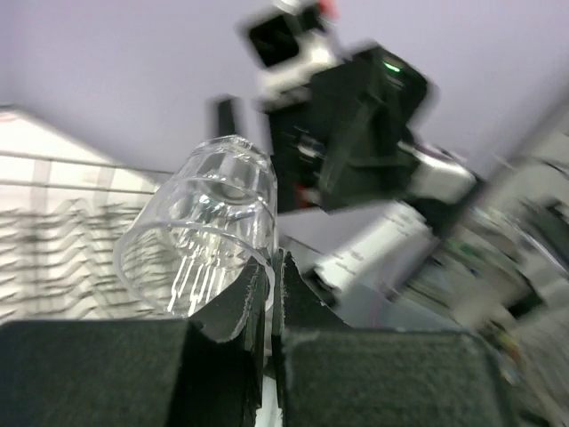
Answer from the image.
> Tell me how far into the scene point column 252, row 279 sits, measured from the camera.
About 0.115 metres from the camera.
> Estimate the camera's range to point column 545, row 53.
It's 0.618 metres away.
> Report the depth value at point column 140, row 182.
0.785 metres, roughly.
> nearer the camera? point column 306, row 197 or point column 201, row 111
Point column 306, row 197, by the look of it.
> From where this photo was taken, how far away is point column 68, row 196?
Around 0.649 metres.
